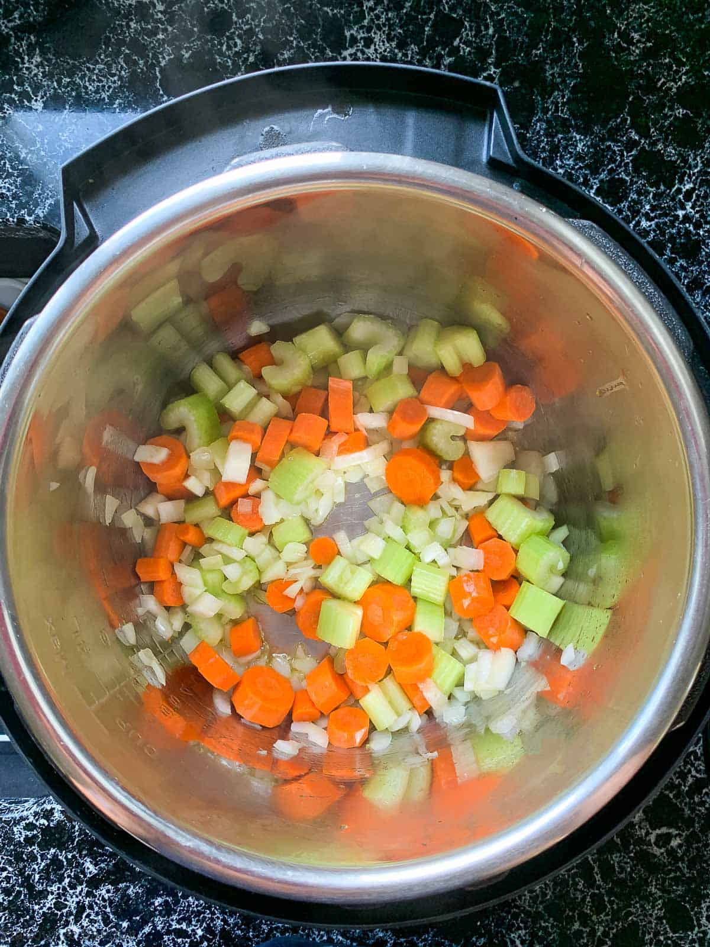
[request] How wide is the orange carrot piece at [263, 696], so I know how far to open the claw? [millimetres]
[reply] 26 millimetres
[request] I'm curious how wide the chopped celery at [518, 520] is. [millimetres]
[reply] 19 millimetres
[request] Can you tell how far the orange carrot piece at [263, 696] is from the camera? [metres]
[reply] 0.439 metres
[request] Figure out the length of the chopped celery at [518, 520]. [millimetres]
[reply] 29 millimetres
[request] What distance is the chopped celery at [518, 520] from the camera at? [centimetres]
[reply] 44.3 centimetres
